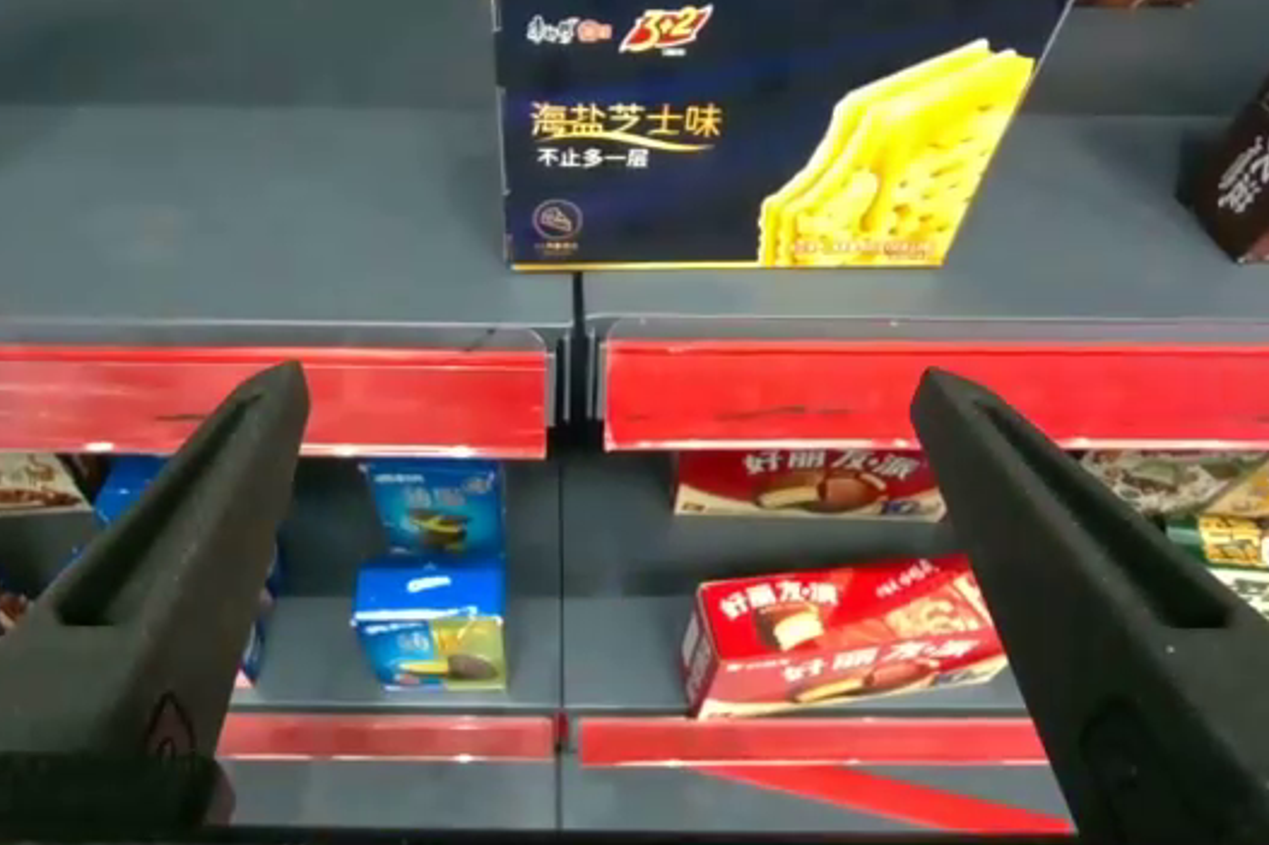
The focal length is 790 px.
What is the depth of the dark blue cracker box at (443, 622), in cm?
51.6
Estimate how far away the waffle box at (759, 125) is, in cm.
23.9
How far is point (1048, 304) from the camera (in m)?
0.270
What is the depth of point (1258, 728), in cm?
6.6
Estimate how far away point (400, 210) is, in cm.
30.7
